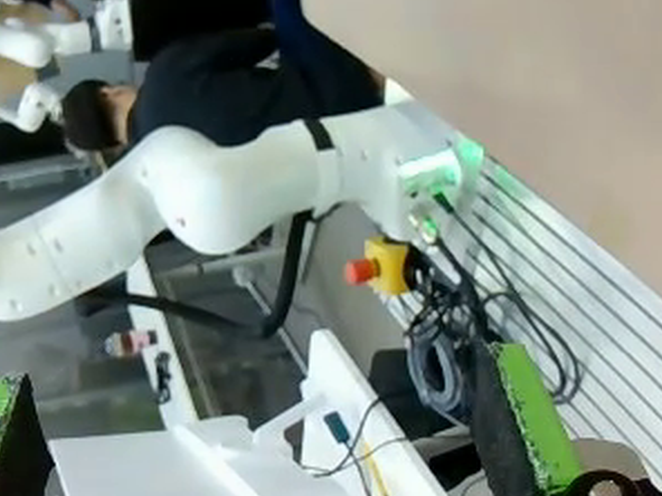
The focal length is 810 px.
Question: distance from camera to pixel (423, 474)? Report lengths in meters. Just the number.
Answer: 1.070

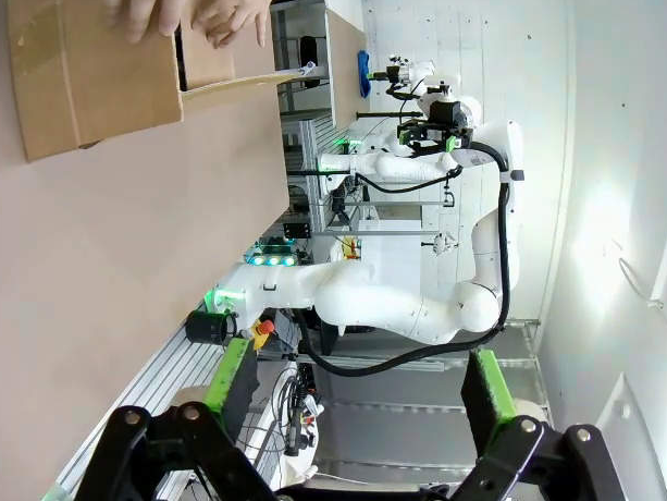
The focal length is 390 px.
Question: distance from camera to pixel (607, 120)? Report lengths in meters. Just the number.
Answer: 2.354

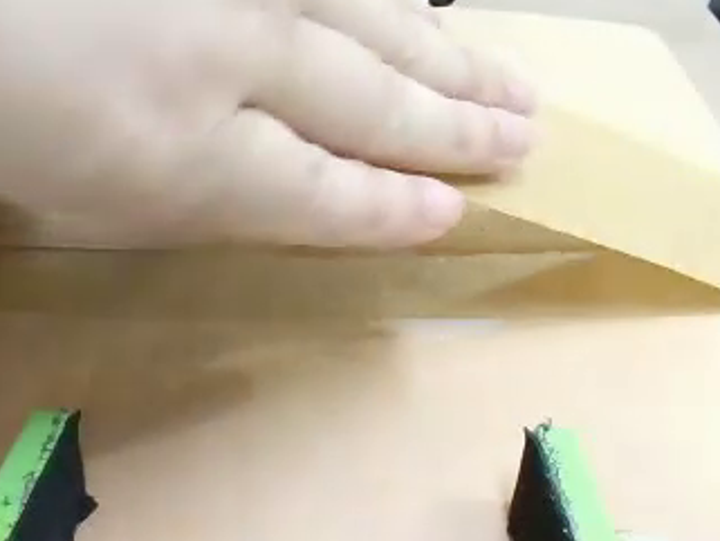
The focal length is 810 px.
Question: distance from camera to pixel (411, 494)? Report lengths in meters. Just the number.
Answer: 0.149

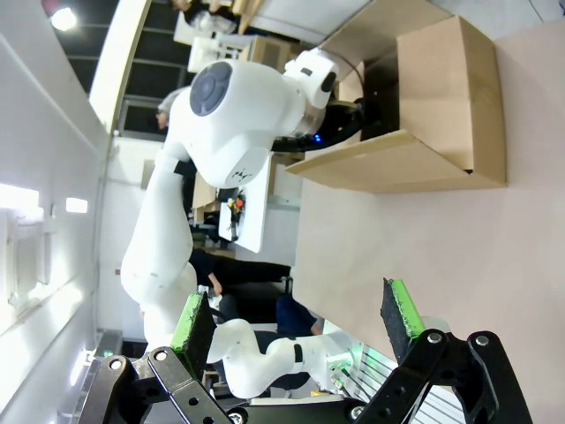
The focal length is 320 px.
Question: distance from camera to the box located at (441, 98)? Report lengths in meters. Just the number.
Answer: 0.389

